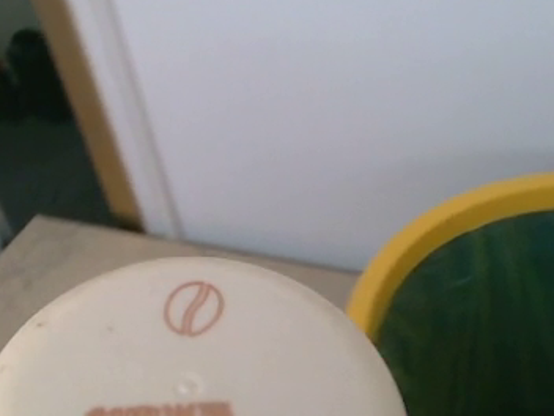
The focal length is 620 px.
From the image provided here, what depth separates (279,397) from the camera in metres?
0.06

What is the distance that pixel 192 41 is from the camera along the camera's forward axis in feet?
2.21

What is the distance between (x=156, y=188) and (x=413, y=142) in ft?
1.19

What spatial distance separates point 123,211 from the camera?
908mm

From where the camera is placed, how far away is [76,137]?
2.76 m

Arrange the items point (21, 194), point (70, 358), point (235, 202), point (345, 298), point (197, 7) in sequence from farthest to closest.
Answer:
point (21, 194) → point (235, 202) → point (345, 298) → point (197, 7) → point (70, 358)

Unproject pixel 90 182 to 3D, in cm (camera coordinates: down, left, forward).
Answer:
(-10.6, 76.5, 247.1)

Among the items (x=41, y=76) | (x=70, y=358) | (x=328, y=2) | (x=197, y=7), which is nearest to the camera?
(x=70, y=358)

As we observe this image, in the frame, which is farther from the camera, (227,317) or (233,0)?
(233,0)

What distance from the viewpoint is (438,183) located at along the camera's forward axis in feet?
2.21

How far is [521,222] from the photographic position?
1.286 ft

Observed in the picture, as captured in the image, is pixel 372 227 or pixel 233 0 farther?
pixel 372 227

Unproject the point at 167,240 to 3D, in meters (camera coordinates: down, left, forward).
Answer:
(0.046, 0.157, 0.878)

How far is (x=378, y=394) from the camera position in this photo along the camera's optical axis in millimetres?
64

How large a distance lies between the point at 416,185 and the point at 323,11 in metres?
0.21

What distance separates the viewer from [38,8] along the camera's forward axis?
71.1cm

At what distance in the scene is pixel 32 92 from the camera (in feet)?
9.60

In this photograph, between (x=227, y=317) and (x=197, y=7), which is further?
(x=197, y=7)

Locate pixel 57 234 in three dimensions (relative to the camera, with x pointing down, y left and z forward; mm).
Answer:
(40, 334, 911)

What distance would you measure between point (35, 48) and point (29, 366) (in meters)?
3.15

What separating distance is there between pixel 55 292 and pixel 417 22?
0.56 metres

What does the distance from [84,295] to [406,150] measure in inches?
24.23

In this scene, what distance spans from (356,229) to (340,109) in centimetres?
16.4
